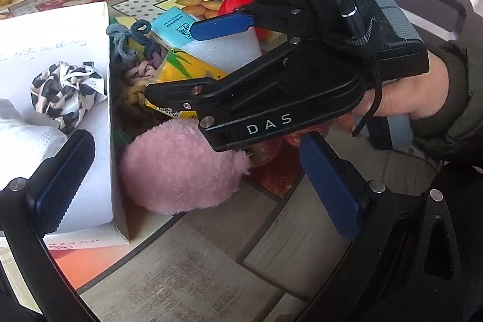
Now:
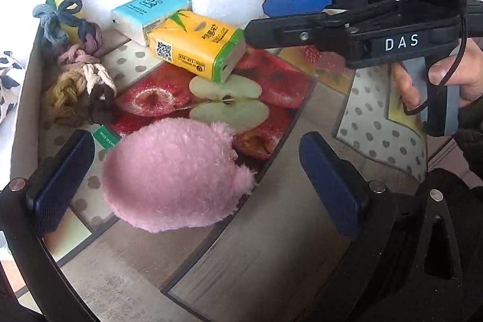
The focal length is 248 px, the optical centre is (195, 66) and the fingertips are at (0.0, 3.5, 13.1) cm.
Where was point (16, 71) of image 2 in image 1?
[93, 80]
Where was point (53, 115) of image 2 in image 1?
[127, 120]
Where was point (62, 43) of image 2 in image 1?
[132, 59]
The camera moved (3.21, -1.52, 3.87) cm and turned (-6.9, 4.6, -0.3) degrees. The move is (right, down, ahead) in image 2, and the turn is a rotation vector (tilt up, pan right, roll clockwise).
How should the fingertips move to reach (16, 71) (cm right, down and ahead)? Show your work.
In image 1: (93, 80)
Lens distortion: too large to triangulate
Estimated depth ≈ 14.7 cm
Right of the camera ≈ -13.2 cm
Down from the camera ≈ 0.4 cm
Offset = (right, down, depth) - fingertips = (-13.2, 0.4, 14.7) - (0.0, 3.5, 13.1) = (-13.2, -3.1, 1.6) cm
If I closed now, would that point be between the fingertips? no
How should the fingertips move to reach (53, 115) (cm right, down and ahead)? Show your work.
In image 1: (127, 120)
Lens distortion: too large to triangulate
Estimated depth ≈ 14.5 cm
Right of the camera ≈ -9.6 cm
Down from the camera ≈ 3.4 cm
Offset = (right, down, depth) - fingertips = (-9.6, 3.4, 14.5) - (0.0, 3.5, 13.1) = (-9.6, -0.1, 1.4) cm
If I closed now, would that point be between the fingertips? no
